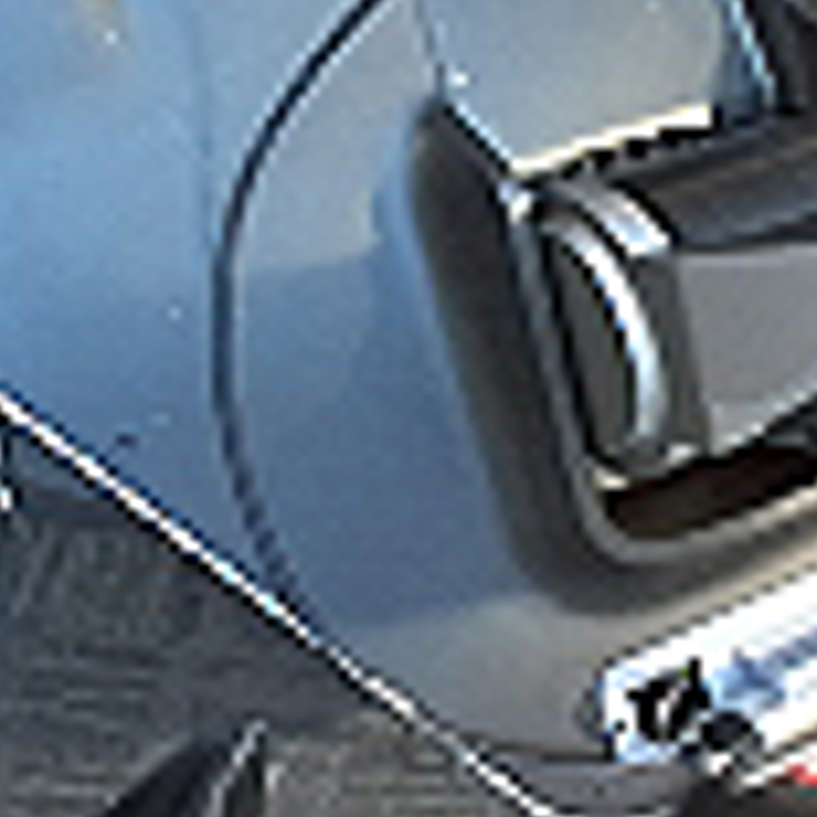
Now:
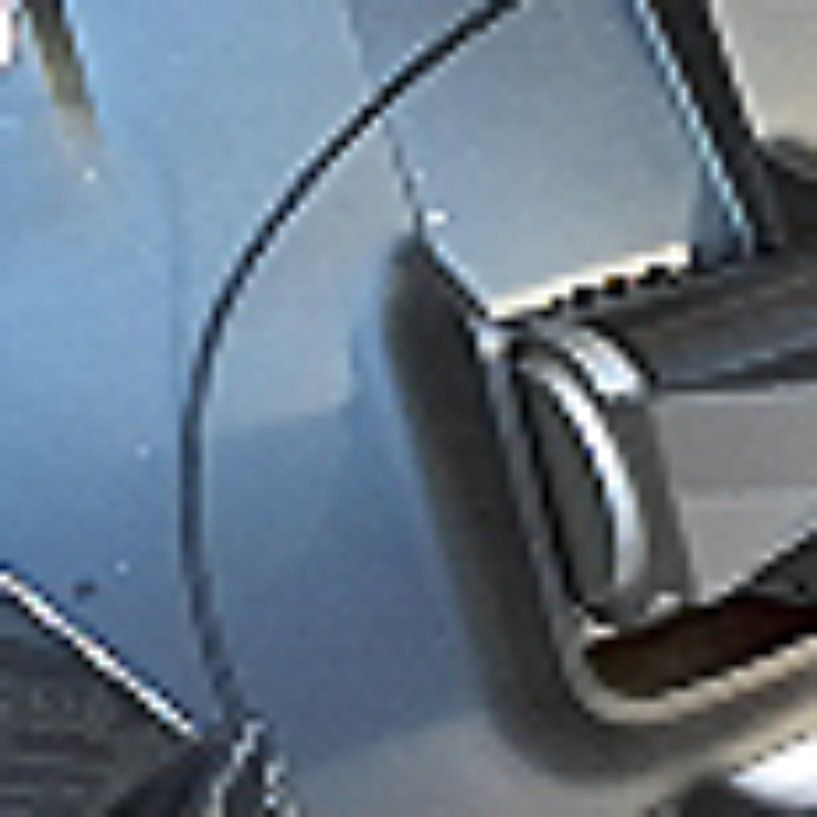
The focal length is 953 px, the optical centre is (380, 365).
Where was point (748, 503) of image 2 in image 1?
[767, 359]
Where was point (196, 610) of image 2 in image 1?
[227, 450]
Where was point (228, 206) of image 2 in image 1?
[251, 70]
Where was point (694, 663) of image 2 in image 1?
[706, 508]
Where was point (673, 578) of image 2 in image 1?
[692, 429]
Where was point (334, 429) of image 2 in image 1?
[360, 289]
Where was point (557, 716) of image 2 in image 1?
[572, 557]
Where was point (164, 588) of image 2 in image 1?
[199, 435]
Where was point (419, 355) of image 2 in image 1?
[440, 217]
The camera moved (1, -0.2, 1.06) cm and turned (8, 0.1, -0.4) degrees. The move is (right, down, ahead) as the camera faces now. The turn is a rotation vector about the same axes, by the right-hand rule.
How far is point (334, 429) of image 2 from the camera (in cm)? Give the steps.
Same point in image 1: (360, 289)
Lens distortion: small
With the camera's turn undone = (360, 289) rotated by (-8, -0.1, 0.4) degrees = (358, 422)
Parallax in x = 358 - 334 = 24 px
Pixels from centre = 358 - 380 = -22 px
Depth = (focal length * move right - pixels from centre * move ahead) / parallax = (953 * 1 - (-22) * 1.06) / 24 = (953 - (-23.32)) / 24 = 976.32 / 24 = 40.7 cm
